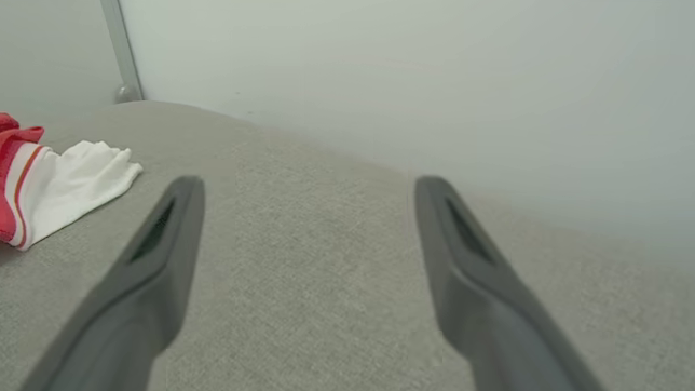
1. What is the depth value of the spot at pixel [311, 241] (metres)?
0.368 metres
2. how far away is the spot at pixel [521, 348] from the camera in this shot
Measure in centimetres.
7.3 centimetres
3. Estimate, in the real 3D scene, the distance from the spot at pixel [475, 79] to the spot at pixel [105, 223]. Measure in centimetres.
38.5 centimetres
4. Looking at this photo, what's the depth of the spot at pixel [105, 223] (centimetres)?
38.6 centimetres
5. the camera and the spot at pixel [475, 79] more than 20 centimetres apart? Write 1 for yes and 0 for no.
1
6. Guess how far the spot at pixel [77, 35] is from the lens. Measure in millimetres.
859 millimetres
